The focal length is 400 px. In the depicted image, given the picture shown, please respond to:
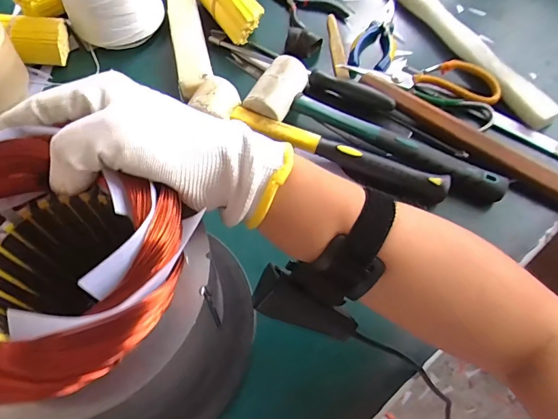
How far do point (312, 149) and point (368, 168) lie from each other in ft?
0.20

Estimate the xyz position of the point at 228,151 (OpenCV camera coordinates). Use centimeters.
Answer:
(-2.7, -3.1, 21.1)

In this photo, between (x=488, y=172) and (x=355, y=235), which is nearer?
(x=355, y=235)

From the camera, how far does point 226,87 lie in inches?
16.87

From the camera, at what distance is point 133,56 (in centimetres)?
52.9

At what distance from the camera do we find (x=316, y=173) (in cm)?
23.1

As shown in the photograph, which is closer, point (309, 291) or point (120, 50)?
point (309, 291)

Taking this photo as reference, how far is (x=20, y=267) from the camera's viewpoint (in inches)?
9.86

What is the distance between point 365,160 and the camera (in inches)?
16.37

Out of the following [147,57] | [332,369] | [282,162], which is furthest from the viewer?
[147,57]

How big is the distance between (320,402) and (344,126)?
277 millimetres

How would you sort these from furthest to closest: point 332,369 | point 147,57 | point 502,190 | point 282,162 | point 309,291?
point 147,57, point 502,190, point 332,369, point 309,291, point 282,162

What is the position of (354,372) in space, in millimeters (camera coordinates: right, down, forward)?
(64, 138, 337)

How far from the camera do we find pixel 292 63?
1.460 ft

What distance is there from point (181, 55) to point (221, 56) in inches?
2.16

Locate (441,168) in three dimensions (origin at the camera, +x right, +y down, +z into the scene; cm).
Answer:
(16.9, -4.2, 41.4)

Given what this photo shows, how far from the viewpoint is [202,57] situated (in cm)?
49.1

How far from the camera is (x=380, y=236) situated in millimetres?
227

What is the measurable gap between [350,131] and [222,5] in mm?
236

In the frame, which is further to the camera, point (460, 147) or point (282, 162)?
point (460, 147)

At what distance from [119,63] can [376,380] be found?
0.48 meters

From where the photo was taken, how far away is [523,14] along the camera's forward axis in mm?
747

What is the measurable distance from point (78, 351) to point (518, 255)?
46.4 cm
